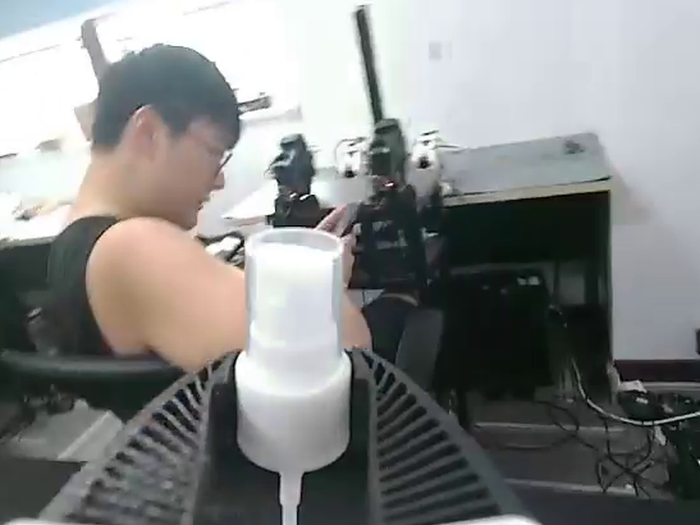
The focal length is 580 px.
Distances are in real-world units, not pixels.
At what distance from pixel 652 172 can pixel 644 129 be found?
0.374 feet

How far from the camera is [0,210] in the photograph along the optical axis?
93.93 inches

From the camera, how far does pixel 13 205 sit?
8.016 feet

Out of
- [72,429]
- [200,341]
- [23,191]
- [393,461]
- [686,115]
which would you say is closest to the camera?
[393,461]

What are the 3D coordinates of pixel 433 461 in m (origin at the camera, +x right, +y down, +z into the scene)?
(0.013, 0.032, 0.094)

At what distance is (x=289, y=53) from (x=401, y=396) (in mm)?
1922

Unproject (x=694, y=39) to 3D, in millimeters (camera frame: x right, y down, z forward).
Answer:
(827, -538, 1442)

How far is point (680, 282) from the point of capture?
1656mm

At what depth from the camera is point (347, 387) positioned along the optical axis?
12.0cm

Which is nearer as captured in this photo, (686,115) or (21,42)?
(686,115)

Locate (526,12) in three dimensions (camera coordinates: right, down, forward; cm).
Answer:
(46.9, -66.7, 157.9)

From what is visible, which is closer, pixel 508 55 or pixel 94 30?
pixel 508 55

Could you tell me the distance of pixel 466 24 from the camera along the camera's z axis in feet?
5.410

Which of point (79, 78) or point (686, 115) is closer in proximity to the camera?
point (686, 115)

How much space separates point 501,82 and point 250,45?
940 mm

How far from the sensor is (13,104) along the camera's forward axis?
2506mm

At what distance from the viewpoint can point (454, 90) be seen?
1.729m

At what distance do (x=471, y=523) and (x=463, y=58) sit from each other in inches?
68.80

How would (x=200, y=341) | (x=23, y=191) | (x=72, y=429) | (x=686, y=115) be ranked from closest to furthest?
1. (x=200, y=341)
2. (x=686, y=115)
3. (x=72, y=429)
4. (x=23, y=191)

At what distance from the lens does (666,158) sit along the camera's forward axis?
61.21 inches

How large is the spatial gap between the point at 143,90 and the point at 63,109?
2.056 m

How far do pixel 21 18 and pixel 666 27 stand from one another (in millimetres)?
2342

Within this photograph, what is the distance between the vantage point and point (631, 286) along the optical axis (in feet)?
5.624
